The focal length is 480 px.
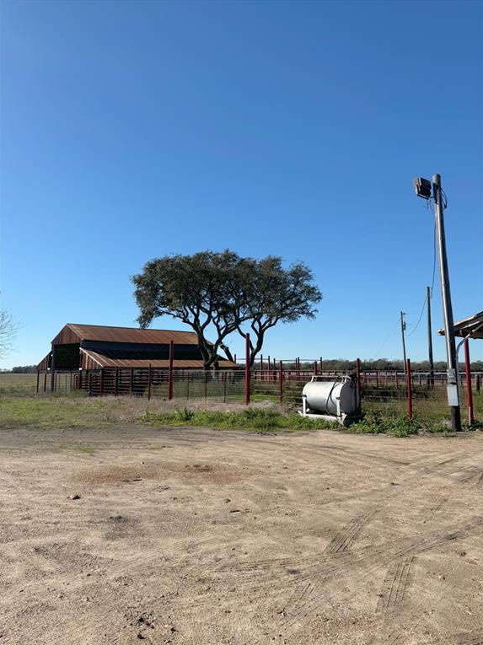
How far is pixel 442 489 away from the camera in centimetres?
732

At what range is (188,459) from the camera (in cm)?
1008

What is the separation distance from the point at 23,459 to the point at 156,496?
14.8ft

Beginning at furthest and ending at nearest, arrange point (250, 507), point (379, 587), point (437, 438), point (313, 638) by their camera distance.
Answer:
point (437, 438) > point (250, 507) > point (379, 587) > point (313, 638)

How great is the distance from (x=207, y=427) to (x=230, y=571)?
12.4m

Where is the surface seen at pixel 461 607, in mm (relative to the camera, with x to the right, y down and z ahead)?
(1660, 2152, 3646)

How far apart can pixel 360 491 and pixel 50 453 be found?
7.13 metres

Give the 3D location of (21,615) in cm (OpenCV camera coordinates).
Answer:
(-162, 215, 355)

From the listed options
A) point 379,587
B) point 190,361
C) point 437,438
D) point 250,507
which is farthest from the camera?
point 190,361

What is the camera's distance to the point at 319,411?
54.5 feet

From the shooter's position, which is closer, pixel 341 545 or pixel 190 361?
pixel 341 545

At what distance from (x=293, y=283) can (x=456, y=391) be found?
3676cm

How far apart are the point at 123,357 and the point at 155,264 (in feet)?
38.6

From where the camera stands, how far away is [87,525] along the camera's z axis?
5.63 metres

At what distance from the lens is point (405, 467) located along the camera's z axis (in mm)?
9085

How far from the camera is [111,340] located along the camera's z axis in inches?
2088

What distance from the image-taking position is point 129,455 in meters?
10.6

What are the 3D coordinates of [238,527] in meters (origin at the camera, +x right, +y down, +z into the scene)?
(-0.04, 2.36, 5.56)

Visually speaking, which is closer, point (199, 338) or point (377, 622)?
point (377, 622)

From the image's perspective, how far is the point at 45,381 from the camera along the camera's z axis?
142ft

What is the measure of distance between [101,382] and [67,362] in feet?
66.8

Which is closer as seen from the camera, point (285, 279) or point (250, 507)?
point (250, 507)

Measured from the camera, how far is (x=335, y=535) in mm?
5270
